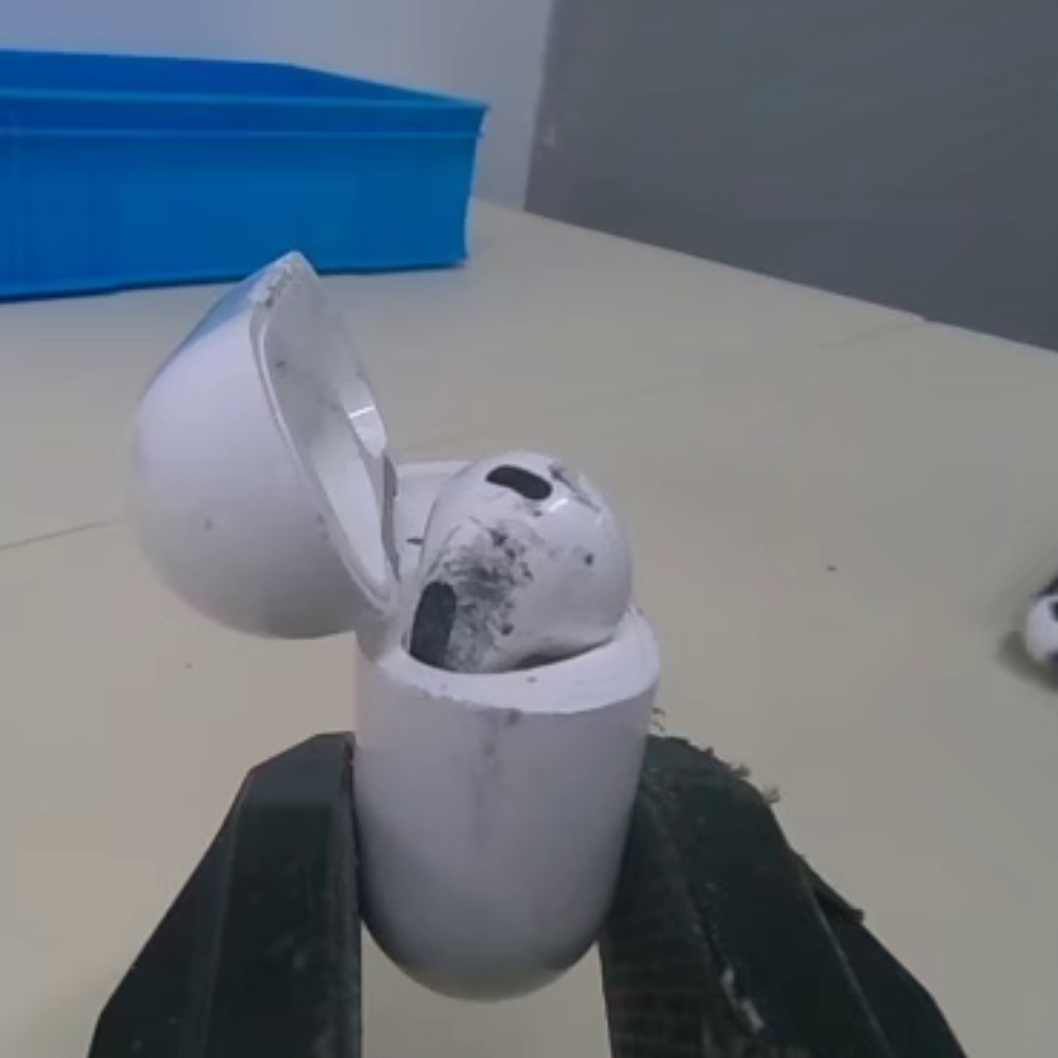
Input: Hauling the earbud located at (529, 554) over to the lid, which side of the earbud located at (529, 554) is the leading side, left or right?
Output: Left
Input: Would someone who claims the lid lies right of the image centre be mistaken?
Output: Yes
